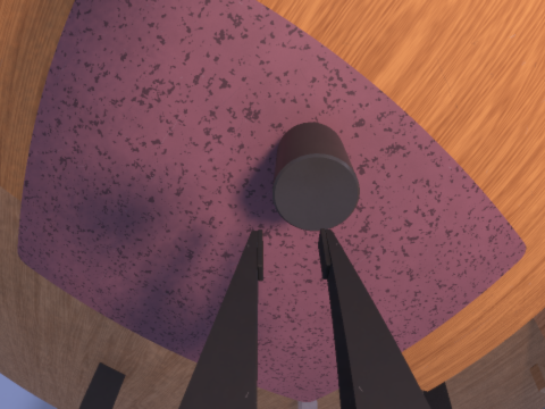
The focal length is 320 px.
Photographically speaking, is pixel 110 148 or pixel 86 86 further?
pixel 110 148

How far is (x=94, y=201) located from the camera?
0.24 m

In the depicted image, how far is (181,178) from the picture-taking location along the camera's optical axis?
0.738ft

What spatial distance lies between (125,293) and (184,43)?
248 mm

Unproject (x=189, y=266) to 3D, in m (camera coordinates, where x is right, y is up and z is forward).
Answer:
(-0.073, -0.054, 0.268)

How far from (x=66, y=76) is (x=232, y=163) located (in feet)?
0.47

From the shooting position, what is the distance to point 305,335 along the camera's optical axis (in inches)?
12.17

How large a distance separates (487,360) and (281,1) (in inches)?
90.12

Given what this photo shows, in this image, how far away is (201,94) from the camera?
0.633 ft

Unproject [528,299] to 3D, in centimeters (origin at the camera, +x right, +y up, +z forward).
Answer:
(30.4, -11.1, 27.9)

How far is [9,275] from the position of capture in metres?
1.43

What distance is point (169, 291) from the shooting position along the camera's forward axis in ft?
0.94

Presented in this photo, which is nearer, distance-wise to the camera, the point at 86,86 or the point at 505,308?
the point at 86,86

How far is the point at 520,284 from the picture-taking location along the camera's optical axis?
0.27 metres

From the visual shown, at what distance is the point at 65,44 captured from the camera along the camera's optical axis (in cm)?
17.4

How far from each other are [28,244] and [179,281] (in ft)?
0.60
